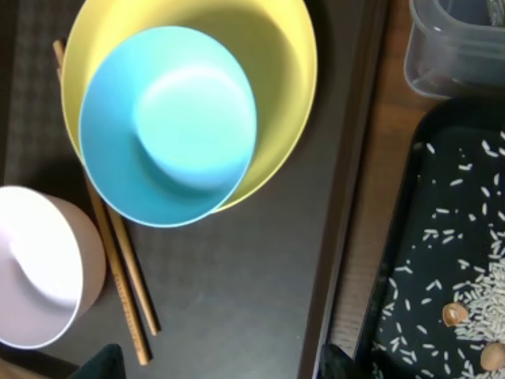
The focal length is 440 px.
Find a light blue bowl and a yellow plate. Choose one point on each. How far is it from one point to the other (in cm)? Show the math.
Light blue bowl: pixel (168, 119), depth ≈ 31.0 cm
Yellow plate: pixel (251, 14), depth ≈ 28.8 cm
Offset across the image ≈ 8.6 cm
Depth offset = 31.0 - 28.8 = 2.2 cm
Straight-line distance = √(offset across the image² + depth offset²) = √(8.6² + 2.2²) = 8.9 cm
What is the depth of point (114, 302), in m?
0.34
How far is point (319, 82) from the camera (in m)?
0.28
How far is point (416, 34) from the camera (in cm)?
25.0
